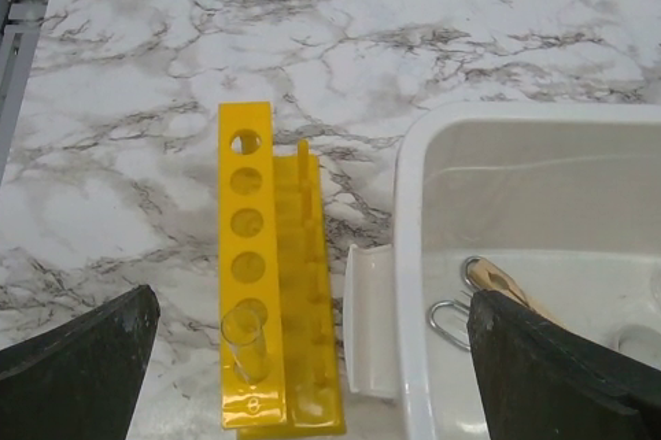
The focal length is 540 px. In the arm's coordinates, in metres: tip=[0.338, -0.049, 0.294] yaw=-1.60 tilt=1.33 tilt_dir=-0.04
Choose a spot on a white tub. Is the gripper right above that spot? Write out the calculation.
White tub: pixel (578, 196)
Spot straight below the gripper: (307, 422)
Gap right in the picture ~ 0.185 m
Gap up in the picture ~ 0.141 m
Picture right, in the arm's axes = (cos(yaw), sin(yaw)) = (cos(-1.60), sin(-1.60)) = (-0.029, -1.000)
Picture up, in the arm's axes = (-sin(yaw), cos(yaw)) = (1.000, -0.029)
Move = gap right * picture right + gap up * picture up = 0.185 * (-0.029, -1.000) + 0.141 * (1.000, -0.029) = (0.136, -0.189) m
New position = tip + move = (0.338, -0.049) + (0.136, -0.189) = (0.474, -0.238) m
Distance to move = sqrt(0.136**2 + (-0.189)**2) = 0.233 m
Lined up (within 0.02 m)? 0.233 >= 0.02, so no
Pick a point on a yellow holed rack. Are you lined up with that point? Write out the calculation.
Yellow holed rack: pixel (280, 366)
Spot straight below the gripper: (307, 422)
Gap right in the picture ~ -0.017 m
Gap up in the picture ~ 0.024 m
Picture right, in the arm's axes = (cos(yaw), sin(yaw)) = (cos(-1.60), sin(-1.60)) = (-0.029, -1.000)
Picture up, in the arm's axes = (-sin(yaw), cos(yaw)) = (1.000, -0.029)
Move = gap right * picture right + gap up * picture up = -0.017 * (-0.029, -1.000) + 0.024 * (1.000, -0.029) = (0.024, 0.016) m
New position = tip + move = (0.338, -0.049) + (0.024, 0.016) = (0.362, -0.033) m
Distance to move = sqrt(0.024**2 + 0.016**2) = 0.029 m
Lined up (within 0.02 m)? 0.029 >= 0.02, so no
